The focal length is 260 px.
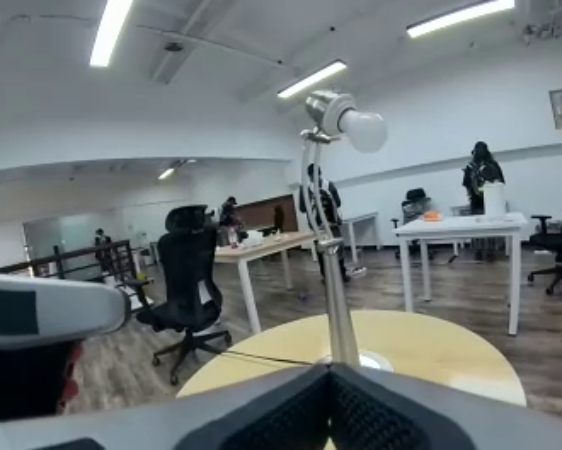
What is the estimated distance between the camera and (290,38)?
10.987 feet

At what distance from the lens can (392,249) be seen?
4.38m

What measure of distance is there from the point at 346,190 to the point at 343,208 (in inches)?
15.48

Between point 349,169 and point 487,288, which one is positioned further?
point 349,169

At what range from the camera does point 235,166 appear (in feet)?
21.35

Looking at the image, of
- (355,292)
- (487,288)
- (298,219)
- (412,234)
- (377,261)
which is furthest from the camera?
(298,219)

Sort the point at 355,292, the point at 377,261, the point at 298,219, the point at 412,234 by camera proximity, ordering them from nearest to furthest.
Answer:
the point at 412,234
the point at 355,292
the point at 377,261
the point at 298,219

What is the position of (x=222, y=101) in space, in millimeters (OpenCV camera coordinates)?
(-1154, -2325, 4682)

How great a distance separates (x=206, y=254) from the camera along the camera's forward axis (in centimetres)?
182.8

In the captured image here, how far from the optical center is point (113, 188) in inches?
224.54

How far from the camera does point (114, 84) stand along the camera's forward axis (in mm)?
3430

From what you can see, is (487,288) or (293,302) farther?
(293,302)

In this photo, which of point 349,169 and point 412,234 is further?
point 349,169

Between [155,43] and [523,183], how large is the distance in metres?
5.61

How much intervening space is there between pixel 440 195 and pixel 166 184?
5.72m

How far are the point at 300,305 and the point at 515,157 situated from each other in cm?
366.9

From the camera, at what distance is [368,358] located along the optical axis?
438mm

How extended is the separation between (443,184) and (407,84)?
1859 mm

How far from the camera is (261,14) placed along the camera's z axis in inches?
112.17

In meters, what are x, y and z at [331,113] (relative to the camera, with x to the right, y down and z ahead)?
(0.062, -0.146, 0.316)

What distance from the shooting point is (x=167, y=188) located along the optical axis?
5.90 m

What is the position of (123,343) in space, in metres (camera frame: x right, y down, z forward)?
(-1.680, 1.194, 2.399)

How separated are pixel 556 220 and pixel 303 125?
512.7 centimetres
